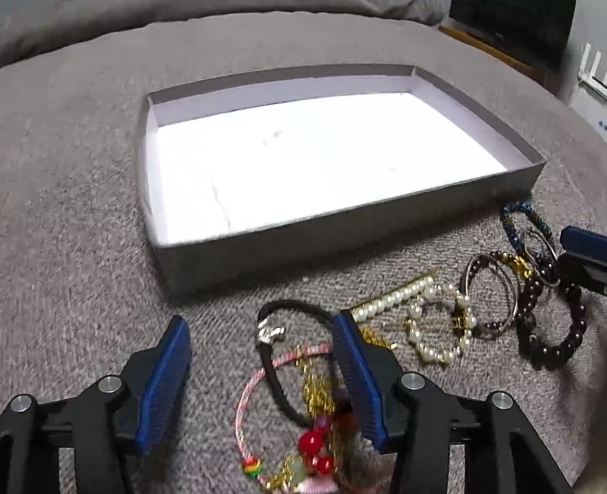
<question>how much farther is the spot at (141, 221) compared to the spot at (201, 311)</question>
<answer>~3.7cm</answer>
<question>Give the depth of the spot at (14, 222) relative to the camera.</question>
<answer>~16.0cm</answer>
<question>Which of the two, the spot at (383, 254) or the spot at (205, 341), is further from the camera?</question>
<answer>the spot at (383, 254)</answer>
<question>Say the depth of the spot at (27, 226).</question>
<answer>~15.9cm</answer>
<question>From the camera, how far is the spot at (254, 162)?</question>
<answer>~21.8cm</answer>
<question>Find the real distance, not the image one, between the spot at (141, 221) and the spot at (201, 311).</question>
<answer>~7.8cm</answer>
